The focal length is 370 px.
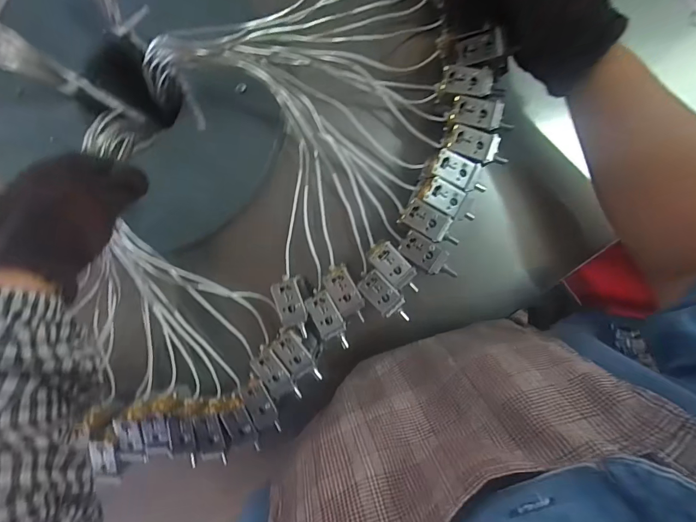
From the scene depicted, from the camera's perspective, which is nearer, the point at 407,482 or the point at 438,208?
the point at 407,482

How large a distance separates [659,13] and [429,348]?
410 millimetres

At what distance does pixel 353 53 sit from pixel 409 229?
0.18 m

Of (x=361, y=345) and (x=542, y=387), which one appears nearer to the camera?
(x=542, y=387)

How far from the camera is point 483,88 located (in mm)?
303

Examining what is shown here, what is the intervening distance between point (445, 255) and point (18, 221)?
0.30 meters

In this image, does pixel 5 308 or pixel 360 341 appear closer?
pixel 5 308

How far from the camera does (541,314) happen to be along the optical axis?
14.91 inches

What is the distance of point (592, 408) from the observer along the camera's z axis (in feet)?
0.66

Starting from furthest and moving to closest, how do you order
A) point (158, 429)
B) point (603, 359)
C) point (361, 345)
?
1. point (361, 345)
2. point (158, 429)
3. point (603, 359)

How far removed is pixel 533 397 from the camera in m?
0.21

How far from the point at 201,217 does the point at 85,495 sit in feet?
0.79

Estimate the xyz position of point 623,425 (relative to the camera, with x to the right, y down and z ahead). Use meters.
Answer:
(0.137, 0.082, 0.186)

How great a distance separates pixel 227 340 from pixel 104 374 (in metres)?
0.14

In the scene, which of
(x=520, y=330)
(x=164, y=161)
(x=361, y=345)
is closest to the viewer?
(x=520, y=330)

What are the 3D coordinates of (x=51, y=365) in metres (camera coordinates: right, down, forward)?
(-0.182, 0.064, 0.230)

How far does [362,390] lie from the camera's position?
287mm

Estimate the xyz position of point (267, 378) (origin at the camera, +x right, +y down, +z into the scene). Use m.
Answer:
(-0.069, 0.101, 0.320)

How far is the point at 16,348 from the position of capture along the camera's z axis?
21.6cm

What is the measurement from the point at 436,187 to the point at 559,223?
0.15 m

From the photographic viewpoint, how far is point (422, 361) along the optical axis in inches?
11.15

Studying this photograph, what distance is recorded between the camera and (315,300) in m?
0.32

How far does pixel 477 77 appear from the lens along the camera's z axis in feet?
0.99
